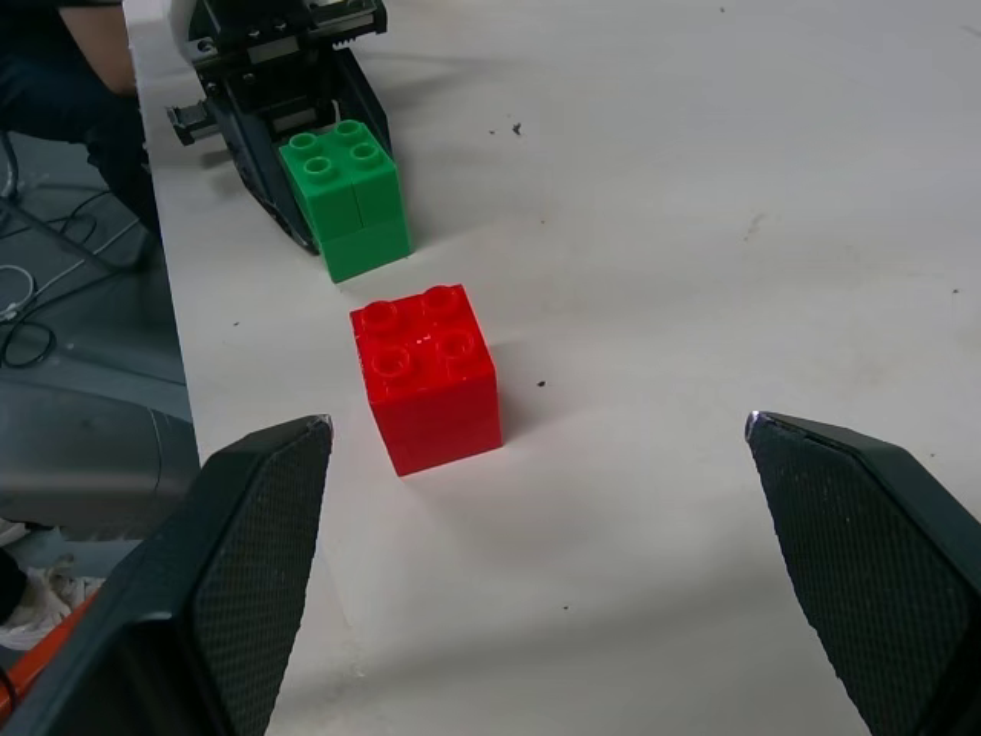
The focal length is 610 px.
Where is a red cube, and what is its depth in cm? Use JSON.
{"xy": [426, 367], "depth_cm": 14.3}
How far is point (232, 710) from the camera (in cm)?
6.3
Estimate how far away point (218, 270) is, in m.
0.220
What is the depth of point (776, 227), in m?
0.210
